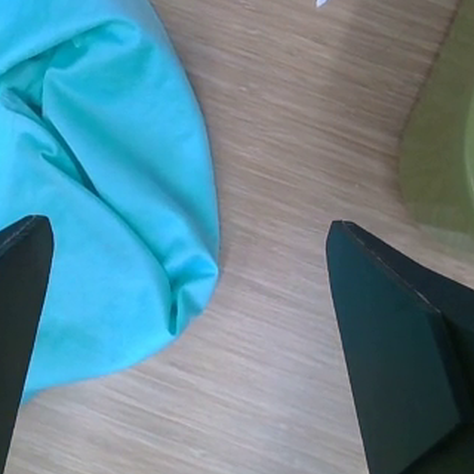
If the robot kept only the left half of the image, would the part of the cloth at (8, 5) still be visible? Yes
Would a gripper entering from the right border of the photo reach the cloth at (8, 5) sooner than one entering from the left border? No
